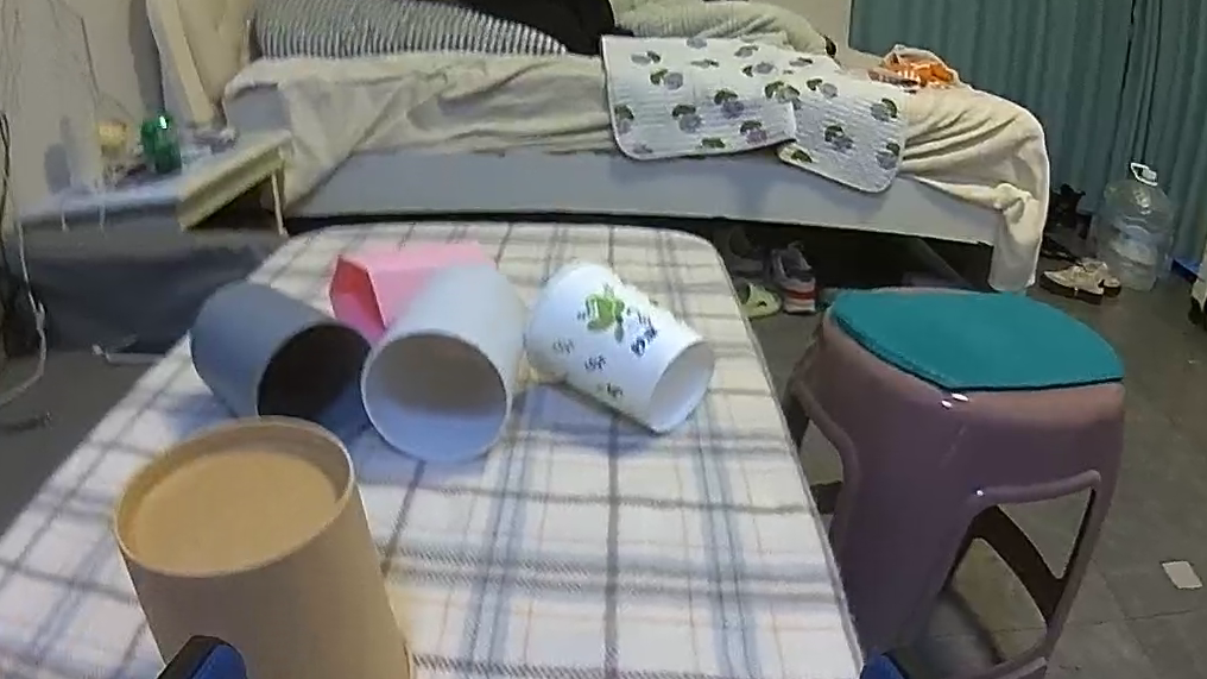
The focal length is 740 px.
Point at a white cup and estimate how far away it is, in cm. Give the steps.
Location: (599, 335)
Edges: (539, 300), (706, 390)
Size in the image = √((706 − 539)² + (390 − 300)²) = 190 px
Physical size ≈ 9.9 cm
Depth = focal length × physical size ÷ size in the image = 740 × 9.9 ÷ 190 = 38.6 cm
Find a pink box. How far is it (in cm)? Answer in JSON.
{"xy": [374, 281], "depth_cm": 41.1}
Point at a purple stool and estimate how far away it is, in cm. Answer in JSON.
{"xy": [955, 404], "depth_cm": 51.1}
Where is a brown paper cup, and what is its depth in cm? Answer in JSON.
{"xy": [242, 534], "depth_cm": 18.7}
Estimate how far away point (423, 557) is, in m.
0.299
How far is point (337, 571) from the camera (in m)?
0.191
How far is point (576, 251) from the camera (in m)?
0.610
